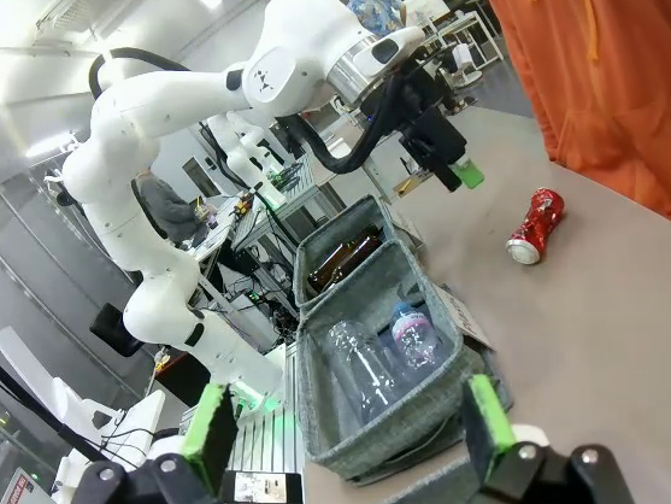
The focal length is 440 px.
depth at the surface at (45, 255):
357.8 centimeters
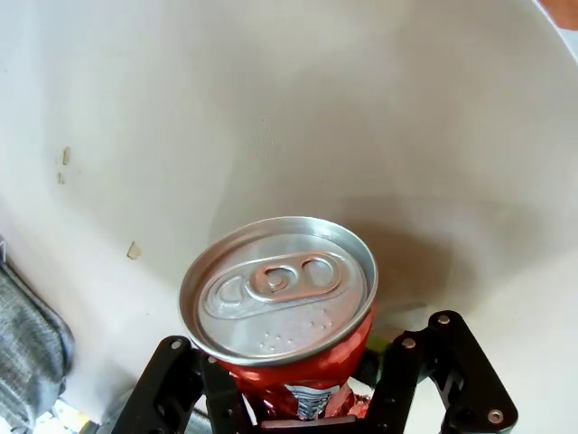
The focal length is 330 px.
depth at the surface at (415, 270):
12.2 centimeters
